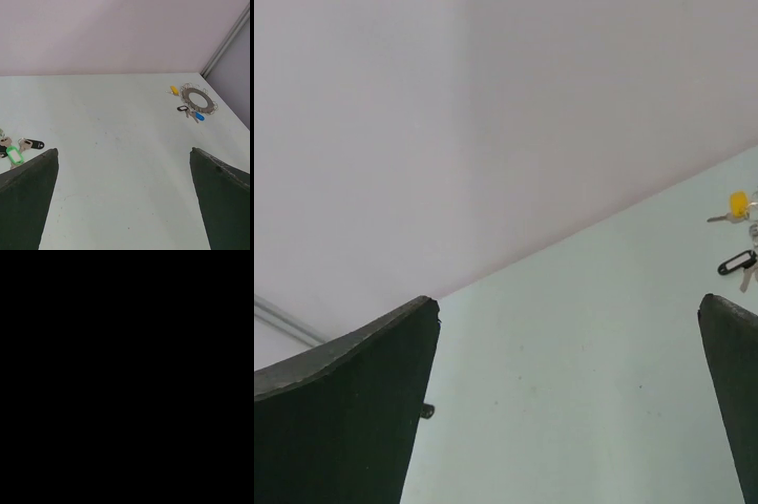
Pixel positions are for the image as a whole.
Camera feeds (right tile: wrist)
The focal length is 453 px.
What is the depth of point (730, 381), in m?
0.12
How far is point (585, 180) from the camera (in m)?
0.70
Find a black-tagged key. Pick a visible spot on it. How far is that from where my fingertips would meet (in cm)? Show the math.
Where the fingertips would meet: at (568, 305), depth ≈ 14.9 cm
Black-tagged key: at (737, 263), depth ≈ 53.8 cm
Ahead = object depth - fingertip depth = 53.8 - 14.9 = 38.9 cm
Right of the fingertips ≈ 20.0 cm
Down from the fingertips ≈ -0.6 cm
Straight-line distance = sqrt(ahead^2 + right^2 + down^2) = sqrt(38.9^2 + 20.0^2 + (-0.6)^2) = 43.7 cm
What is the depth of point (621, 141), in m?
0.66
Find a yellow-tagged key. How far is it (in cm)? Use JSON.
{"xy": [738, 201], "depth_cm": 59.9}
